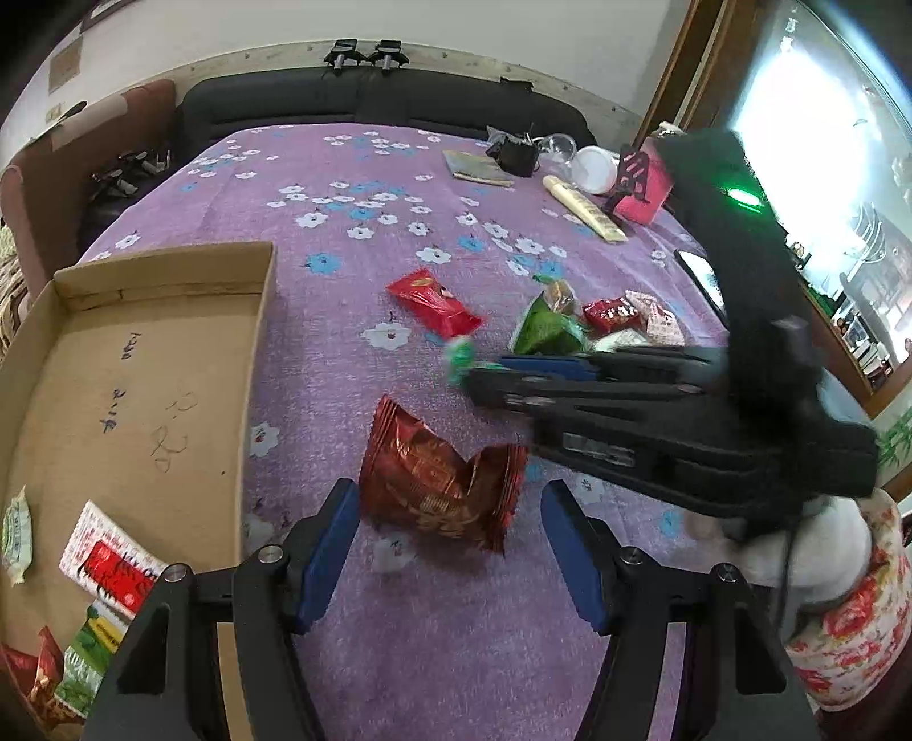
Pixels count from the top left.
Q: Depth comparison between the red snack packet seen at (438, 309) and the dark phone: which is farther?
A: The dark phone.
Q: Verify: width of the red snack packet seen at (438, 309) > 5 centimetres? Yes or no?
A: No.
